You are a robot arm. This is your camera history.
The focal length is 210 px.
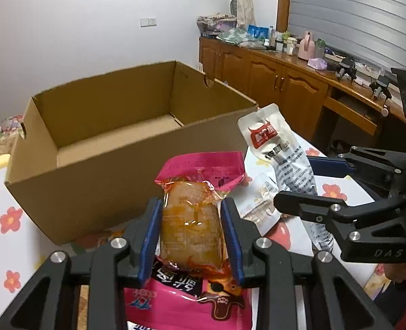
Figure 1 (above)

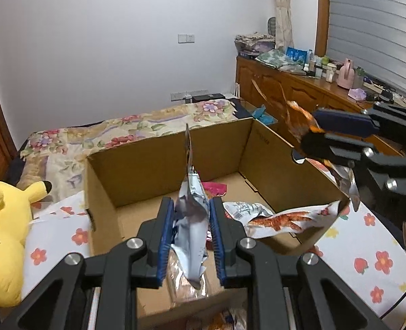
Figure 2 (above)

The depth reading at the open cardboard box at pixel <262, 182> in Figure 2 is 38 centimetres.
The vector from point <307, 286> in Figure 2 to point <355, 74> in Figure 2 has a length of 173 centimetres.
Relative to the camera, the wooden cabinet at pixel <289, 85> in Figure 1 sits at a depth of 129 centimetres.
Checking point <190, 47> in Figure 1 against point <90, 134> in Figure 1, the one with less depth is point <90, 134> in Figure 1.
